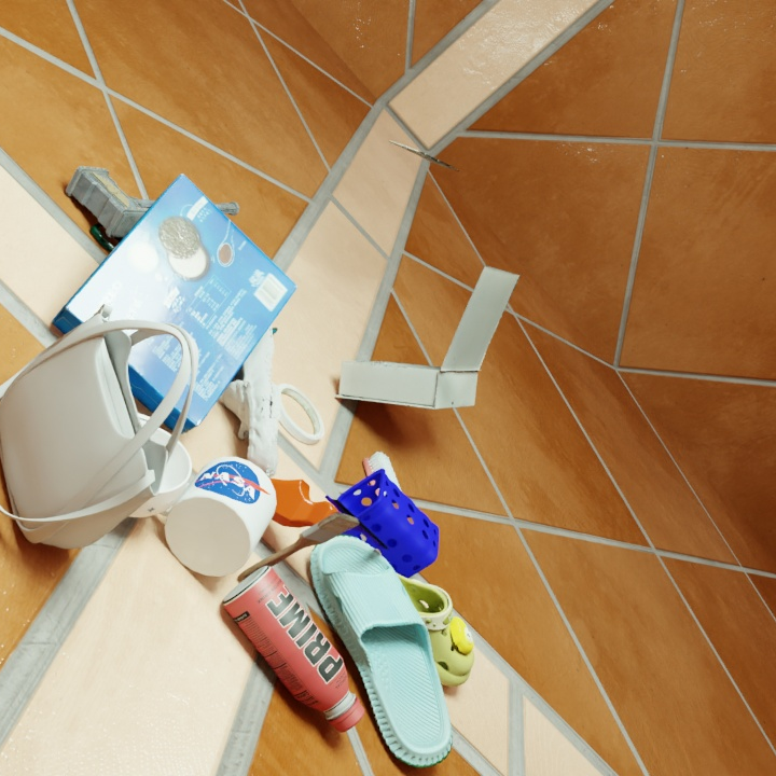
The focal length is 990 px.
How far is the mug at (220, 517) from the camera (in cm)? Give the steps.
Edges: (263, 470), (185, 567)
Physical span across the line of sight ≈ 12.7 cm
Span in pixels = √((263 − 185)² + (567 − 470)²) = 124 px
Distance from the camera = focal length × physical span / span in pixels = 990 × 12.7 / 124 = 101.4 cm
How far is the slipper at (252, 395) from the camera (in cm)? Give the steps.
Edges: (265, 333), (272, 476)
Physical span across the line of sight ≈ 17.8 cm
Span in pixels = √((272 − 265)² + (476 − 333)²) = 143 px
Distance from the camera = focal length × physical span / span in pixels = 990 × 17.8 / 143 = 123.2 cm
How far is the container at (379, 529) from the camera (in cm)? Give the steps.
Edges: (352, 485), (428, 567)
Physical span across the line of sight ≈ 14.3 cm
Span in pixels = √((428 − 352)² + (567 − 485)²) = 112 px
Distance from the camera = focal length × physical span / span in pixels = 990 × 14.3 / 112 = 126.4 cm
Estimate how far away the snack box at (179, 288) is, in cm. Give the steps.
Edges: (262, 250), (133, 396)
Physical span across the line of sight ≈ 22.3 cm
Span in pixels = √((262 − 133)² + (396 − 250)²) = 195 px
Distance from the camera = focal length × physical span / span in pixels = 990 × 22.3 / 195 = 113.2 cm
